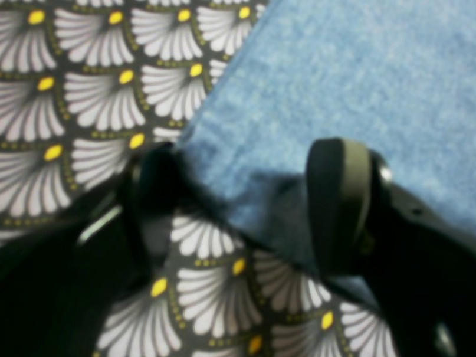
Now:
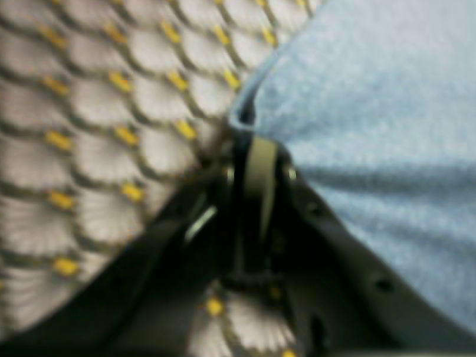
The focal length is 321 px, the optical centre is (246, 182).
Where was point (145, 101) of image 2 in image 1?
[81, 44]
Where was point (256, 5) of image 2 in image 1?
out of view
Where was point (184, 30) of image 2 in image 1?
out of view
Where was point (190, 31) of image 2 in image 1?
out of view
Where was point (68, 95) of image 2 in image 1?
out of view
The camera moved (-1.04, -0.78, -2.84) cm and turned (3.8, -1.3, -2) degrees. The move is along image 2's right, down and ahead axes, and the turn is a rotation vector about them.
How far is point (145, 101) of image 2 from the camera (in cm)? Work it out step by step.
Match in image 1: (81, 44)
Lens distortion: small
With the camera's turn undone = (81, 44) rotated by (-3.8, 1.3, 2) degrees = (99, 65)
Parallax in x = 99 − 145 = -46 px
Pixels from centre = 99 − 246 = -147 px
Depth = (focal length × move right − pixels from centre × move ahead) / parallax = (321 × (-1.04) − (-147) × (-2.84)) / (-46) = (-333.84 − 417.48) / (-46) = -751.32 / (-46) = 16.3 cm
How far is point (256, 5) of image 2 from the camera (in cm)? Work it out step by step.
Match in image 1: out of view, so can't triangulate
Estimated depth ≈ 19.0 cm
